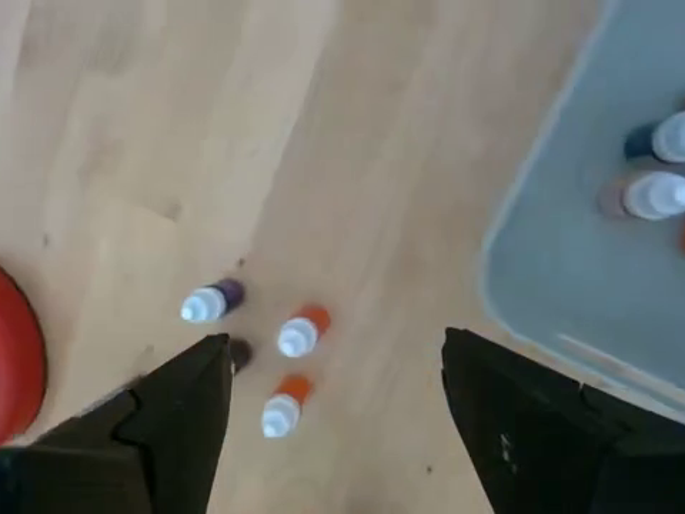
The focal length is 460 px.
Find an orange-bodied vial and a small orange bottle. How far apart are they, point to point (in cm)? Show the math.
Orange-bodied vial: at (304, 329), depth ≈ 22.8 cm
Small orange bottle: at (281, 411), depth ≈ 23.0 cm
Difference across the image ≈ 4.3 cm
Depth difference = 23.0 - 22.8 = 0.2 cm
Total distance = sqrt(difference across the image^2 + depth difference^2) = sqrt(4.3^2 + 0.2^2) = 4.3 cm
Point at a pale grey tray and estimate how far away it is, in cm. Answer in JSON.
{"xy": [627, 307], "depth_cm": 21.2}
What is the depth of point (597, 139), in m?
0.207
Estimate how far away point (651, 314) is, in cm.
20.9
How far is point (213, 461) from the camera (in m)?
0.089
